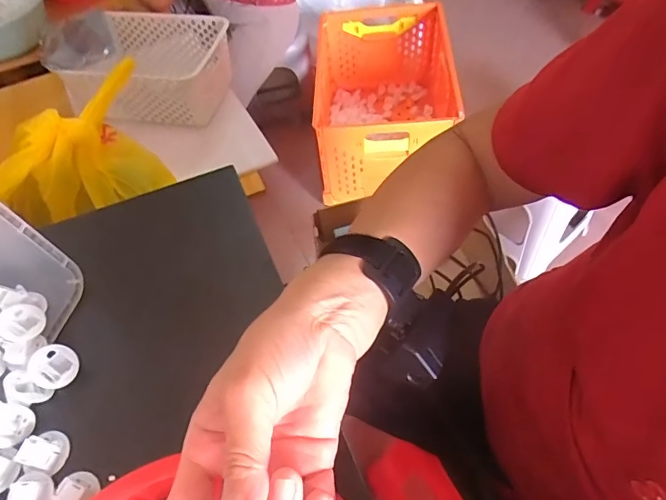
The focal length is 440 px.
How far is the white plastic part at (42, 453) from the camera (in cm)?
31.1
